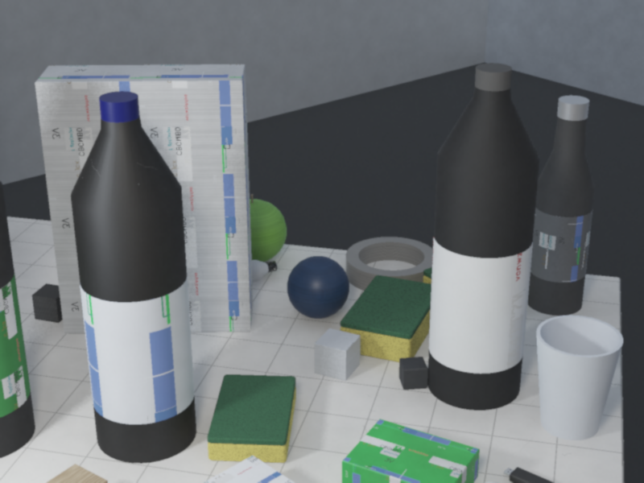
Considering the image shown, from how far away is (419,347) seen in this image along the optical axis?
1094 mm

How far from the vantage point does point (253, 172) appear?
373.3cm

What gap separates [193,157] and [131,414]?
0.27m

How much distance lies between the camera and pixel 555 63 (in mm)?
4707

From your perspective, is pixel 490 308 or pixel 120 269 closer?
pixel 120 269

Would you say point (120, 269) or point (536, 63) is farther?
point (536, 63)

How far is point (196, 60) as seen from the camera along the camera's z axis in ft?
13.07

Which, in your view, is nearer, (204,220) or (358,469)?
(358,469)

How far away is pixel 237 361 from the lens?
1.07 meters

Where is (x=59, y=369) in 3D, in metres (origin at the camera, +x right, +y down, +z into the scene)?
(-0.259, 0.125, 1.063)

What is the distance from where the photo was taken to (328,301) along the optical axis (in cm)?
112.0

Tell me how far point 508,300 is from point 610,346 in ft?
0.32

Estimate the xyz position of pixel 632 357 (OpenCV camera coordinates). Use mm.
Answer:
(747, 278, 2601)

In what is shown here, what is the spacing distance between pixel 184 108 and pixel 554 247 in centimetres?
40.9

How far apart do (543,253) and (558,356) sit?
0.794 feet

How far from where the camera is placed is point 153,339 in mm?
877

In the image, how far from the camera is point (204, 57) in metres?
4.00
